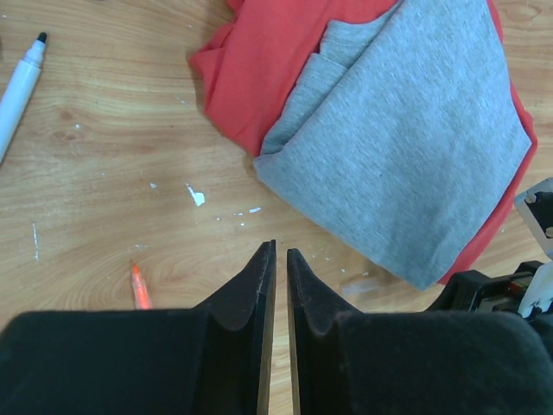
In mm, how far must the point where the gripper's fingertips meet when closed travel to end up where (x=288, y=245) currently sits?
111

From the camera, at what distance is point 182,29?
0.19m

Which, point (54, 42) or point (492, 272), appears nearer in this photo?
point (54, 42)

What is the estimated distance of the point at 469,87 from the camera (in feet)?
0.80

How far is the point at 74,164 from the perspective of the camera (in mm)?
188

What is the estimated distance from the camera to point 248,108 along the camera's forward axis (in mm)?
199

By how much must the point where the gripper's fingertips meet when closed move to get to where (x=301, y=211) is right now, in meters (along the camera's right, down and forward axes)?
(0.014, -0.018, 0.092)

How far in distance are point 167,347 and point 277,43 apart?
188mm

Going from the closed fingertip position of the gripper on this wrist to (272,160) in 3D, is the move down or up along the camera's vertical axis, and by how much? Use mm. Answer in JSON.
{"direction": "up", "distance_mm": 49}

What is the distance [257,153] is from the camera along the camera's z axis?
224mm

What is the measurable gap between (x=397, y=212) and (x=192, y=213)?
149 millimetres

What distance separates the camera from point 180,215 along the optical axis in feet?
0.72

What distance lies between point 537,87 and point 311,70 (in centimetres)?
28.1

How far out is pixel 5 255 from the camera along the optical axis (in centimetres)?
18.5

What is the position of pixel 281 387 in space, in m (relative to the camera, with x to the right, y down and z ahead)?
(-0.001, 0.155, 0.293)

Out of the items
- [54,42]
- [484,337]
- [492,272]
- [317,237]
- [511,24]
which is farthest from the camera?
[492,272]

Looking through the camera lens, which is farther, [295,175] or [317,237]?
[317,237]

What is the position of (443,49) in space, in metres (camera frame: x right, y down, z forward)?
(0.110, -0.109, 0.227)

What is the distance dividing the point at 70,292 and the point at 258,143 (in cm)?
14.8

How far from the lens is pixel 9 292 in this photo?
19.0cm

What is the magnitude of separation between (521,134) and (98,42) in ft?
1.10

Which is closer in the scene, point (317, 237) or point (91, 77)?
point (91, 77)

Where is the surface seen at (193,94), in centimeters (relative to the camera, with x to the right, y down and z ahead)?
(-5.4, -7.1, 20.5)

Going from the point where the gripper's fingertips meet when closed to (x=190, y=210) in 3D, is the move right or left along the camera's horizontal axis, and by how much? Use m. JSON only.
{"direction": "left", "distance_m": 0.059}

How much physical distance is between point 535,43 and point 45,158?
42.0 centimetres

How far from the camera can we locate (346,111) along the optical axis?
0.683 ft

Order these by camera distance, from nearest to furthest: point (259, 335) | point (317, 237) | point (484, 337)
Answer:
point (484, 337), point (259, 335), point (317, 237)
